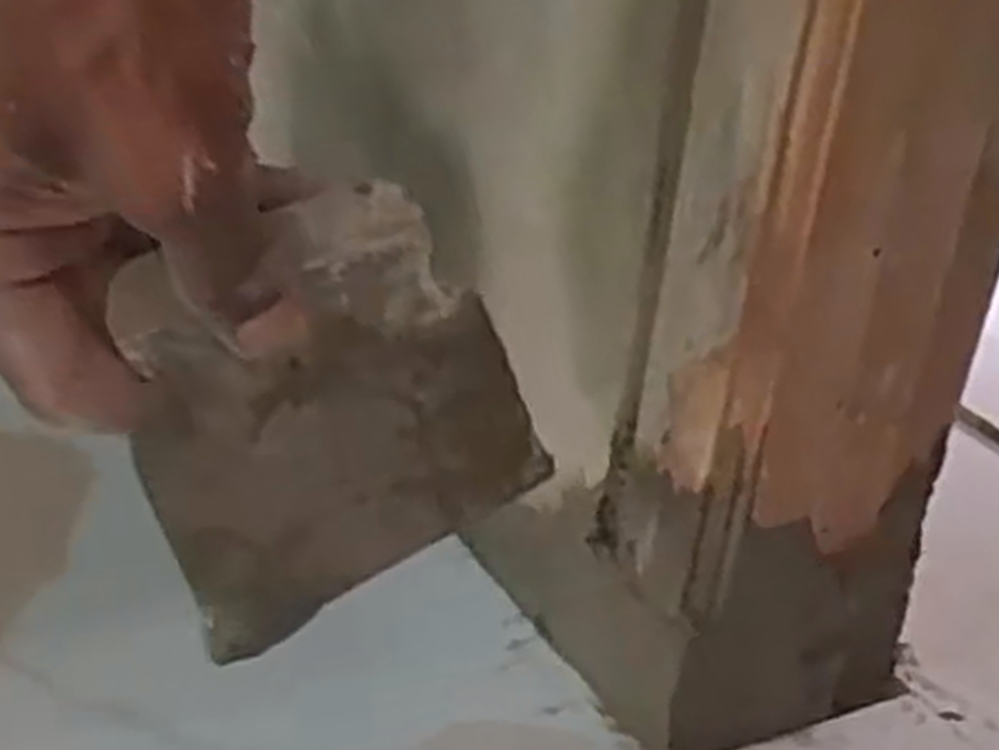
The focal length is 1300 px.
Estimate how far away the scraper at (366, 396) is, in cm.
34.6
